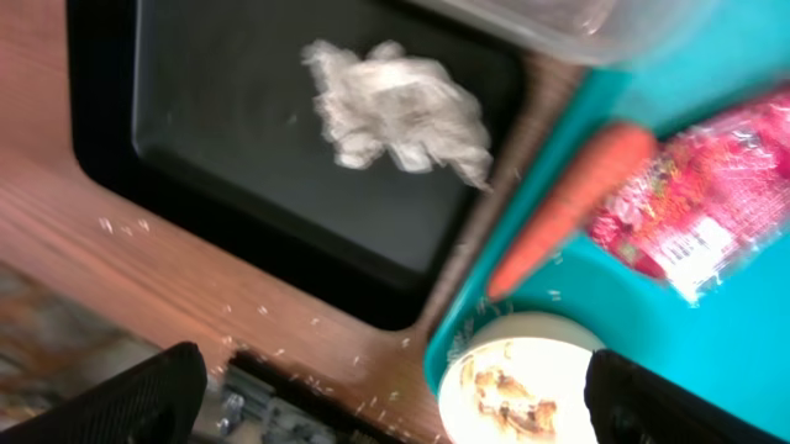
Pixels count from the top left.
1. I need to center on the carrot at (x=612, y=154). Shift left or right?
right
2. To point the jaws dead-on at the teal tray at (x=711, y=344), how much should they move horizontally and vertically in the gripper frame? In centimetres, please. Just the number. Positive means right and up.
19, -10
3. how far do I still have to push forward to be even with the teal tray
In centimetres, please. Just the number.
11
